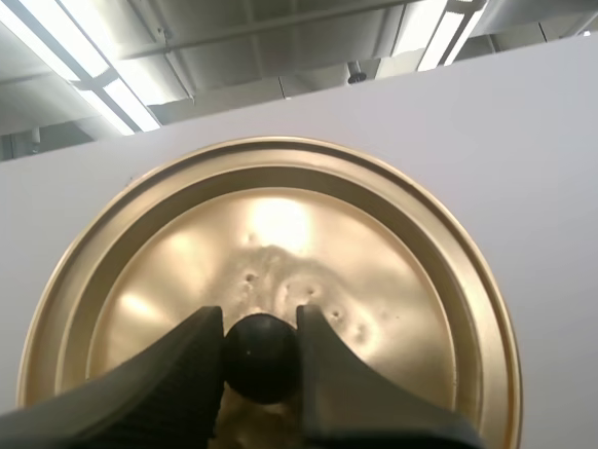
Input: Depth of pixel (229, 28) from the viewer? In m, please. No need to be exact.
Output: 1.9
Input: Checking: how far is pixel (63, 63) from my camera right now? In m, please. No need to be exact.
Output: 2.0
Input: What's the distance between pixel (229, 28) and pixel (215, 65)? In m, please. No need to be exact.
Output: 0.3
Input: Of pixel (140, 14) and pixel (152, 65), which sits deeper in the scene?
Output: pixel (152, 65)
Input: Along the viewing direction, how far away is pixel (461, 8)? In m, please. No need to be exact.
Output: 1.7
Input: How far from the camera would you say pixel (122, 51) is? In m, please. No need to be exact.
Output: 2.0
